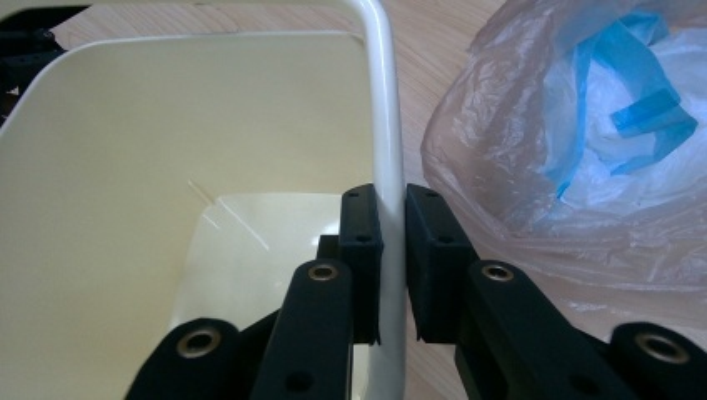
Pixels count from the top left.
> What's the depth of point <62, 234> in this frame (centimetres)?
Depth: 18.4 cm.
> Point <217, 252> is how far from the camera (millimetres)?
I'd estimate 270 mm.
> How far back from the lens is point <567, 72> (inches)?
7.2 in or so.
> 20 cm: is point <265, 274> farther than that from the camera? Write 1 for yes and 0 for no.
1
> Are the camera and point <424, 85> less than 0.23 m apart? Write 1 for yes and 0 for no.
0
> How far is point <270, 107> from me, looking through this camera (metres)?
Roughly 0.200 m.
